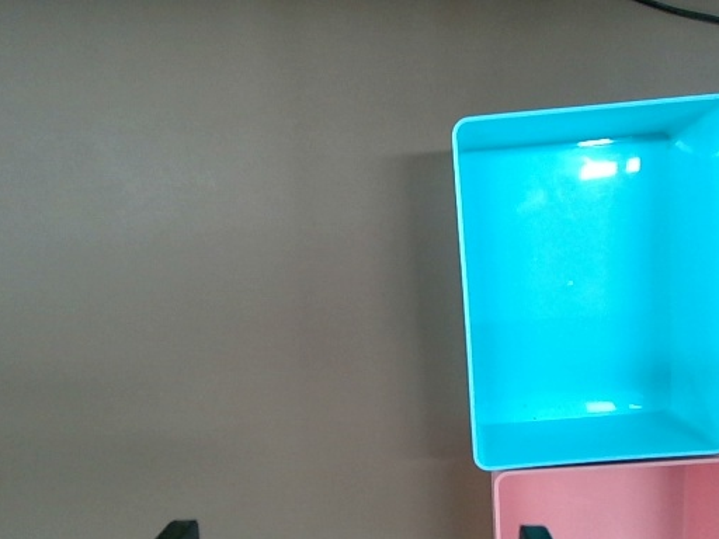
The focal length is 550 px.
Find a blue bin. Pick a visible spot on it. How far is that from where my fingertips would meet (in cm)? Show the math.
Where the fingertips would meet: at (363, 536), depth ≈ 16.4 cm
Blue bin: at (597, 209), depth ≈ 56.9 cm
Forward = object depth − fingertip depth = 56.9 − 16.4 = 40.5 cm
Right of the fingertips ≈ 21.9 cm
Down from the fingertips ≈ -19.6 cm
Total distance = √(forward² + right² + down²) = √(40.5² + 21.9² + (-19.6)²) = 50.0 cm
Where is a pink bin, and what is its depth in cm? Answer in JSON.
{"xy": [650, 532], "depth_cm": 62.5}
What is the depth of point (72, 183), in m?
0.58
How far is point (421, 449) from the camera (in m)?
0.62
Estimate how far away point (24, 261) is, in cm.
59.5
